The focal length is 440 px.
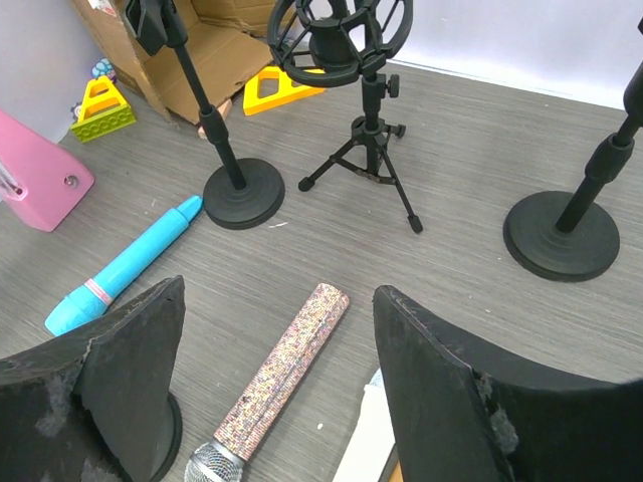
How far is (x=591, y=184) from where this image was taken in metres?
0.406

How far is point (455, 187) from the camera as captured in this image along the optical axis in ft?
1.777

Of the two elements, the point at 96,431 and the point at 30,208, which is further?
the point at 30,208

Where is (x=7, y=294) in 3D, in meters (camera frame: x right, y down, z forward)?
(-0.413, 0.071, 0.535)

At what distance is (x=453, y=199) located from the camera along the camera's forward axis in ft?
1.753

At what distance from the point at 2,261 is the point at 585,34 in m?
0.808

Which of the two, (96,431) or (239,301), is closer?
(96,431)

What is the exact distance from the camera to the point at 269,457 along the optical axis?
1.336 feet

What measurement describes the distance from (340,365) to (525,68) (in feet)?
1.555

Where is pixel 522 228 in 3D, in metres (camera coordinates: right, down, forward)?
(0.216, -0.013, 0.486)

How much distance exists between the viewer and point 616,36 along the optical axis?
1.755 feet

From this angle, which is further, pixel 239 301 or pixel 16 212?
pixel 16 212

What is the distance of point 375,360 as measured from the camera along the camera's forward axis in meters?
0.444

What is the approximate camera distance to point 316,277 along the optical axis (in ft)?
1.640

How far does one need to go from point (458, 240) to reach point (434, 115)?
19.8cm

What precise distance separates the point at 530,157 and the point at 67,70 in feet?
2.428

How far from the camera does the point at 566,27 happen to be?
0.551 meters
